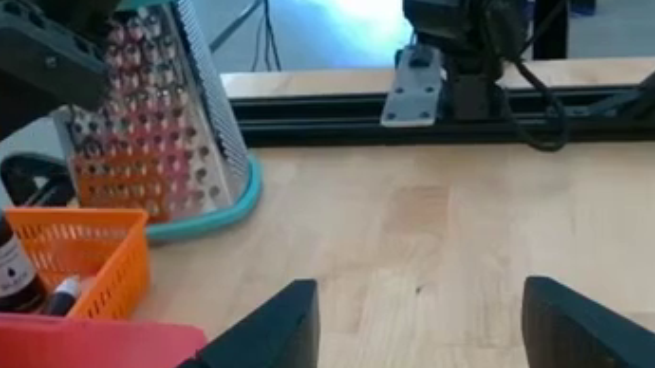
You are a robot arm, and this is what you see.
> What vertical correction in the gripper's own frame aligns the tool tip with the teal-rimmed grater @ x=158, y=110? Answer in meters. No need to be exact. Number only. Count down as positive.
0.04
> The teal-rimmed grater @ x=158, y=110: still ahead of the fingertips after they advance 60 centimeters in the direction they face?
No
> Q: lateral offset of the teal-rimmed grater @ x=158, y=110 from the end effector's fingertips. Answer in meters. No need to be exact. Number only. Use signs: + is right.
-0.16
